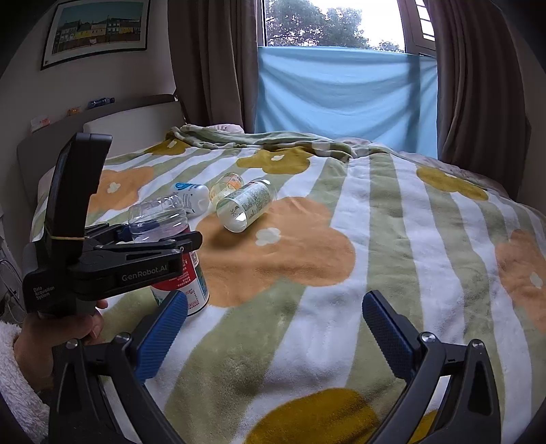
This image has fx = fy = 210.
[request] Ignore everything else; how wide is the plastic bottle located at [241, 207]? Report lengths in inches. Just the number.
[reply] 2.3
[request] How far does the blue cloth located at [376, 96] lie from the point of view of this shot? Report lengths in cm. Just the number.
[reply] 85.0
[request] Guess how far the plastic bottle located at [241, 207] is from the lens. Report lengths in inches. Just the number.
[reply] 12.7
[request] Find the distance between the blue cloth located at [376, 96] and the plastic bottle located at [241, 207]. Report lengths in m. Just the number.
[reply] 1.059
